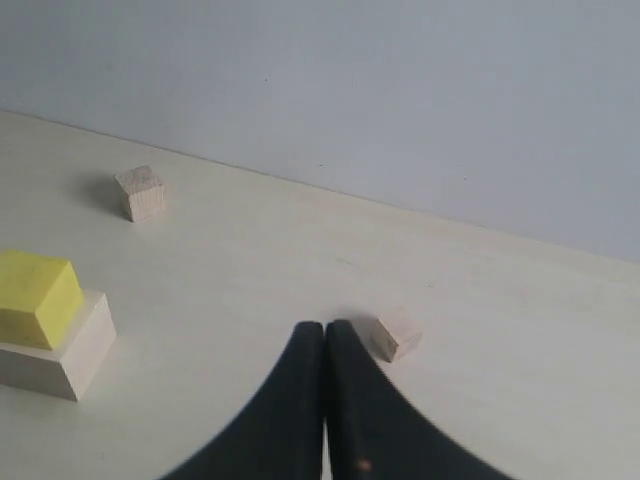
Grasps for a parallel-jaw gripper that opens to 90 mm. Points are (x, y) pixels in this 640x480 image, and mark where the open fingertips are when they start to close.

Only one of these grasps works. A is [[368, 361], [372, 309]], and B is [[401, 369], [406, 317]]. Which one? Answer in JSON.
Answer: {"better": "B", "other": "slips"}

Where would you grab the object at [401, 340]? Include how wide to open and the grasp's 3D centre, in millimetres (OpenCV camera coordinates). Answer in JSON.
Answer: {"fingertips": [[362, 323], [428, 355]], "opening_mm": 84, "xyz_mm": [91, 139, 584]}

